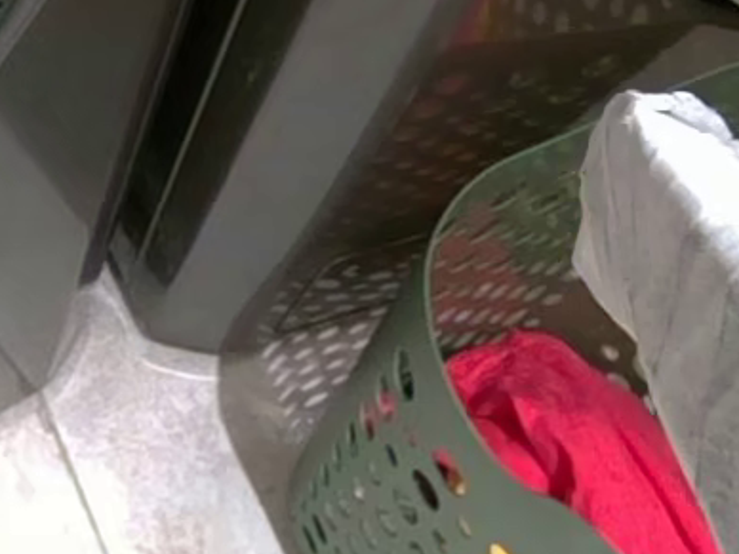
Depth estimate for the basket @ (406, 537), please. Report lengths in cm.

57.1

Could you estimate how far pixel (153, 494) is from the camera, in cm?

72.8

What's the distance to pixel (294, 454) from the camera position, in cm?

76.4

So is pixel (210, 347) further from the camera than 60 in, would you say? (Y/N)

N

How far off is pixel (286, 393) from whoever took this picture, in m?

0.782

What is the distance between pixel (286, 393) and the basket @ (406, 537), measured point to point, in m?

0.226

